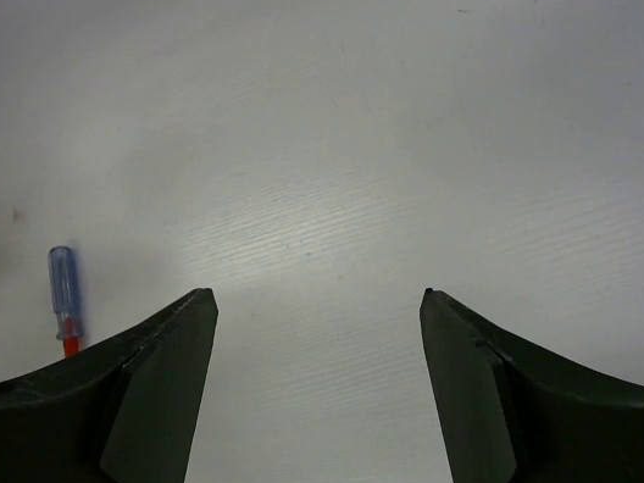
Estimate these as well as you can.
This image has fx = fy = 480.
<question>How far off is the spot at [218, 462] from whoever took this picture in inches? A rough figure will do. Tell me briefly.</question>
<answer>Maybe 14 inches.</answer>
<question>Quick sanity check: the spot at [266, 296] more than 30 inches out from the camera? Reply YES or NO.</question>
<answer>NO</answer>
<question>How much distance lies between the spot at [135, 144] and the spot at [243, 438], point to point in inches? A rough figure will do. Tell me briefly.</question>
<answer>It comes to 10 inches.</answer>
